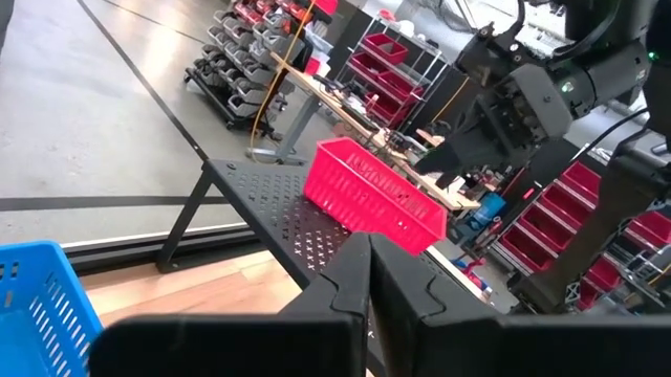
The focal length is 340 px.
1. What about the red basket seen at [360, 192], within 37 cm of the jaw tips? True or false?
true
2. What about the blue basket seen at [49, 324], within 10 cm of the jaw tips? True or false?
false
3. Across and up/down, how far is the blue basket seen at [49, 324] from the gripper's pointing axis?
left: 21.3 cm / down: 11.2 cm
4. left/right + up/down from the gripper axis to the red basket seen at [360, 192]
right: 1.1 cm / down: 6.3 cm
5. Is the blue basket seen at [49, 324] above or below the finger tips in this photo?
below
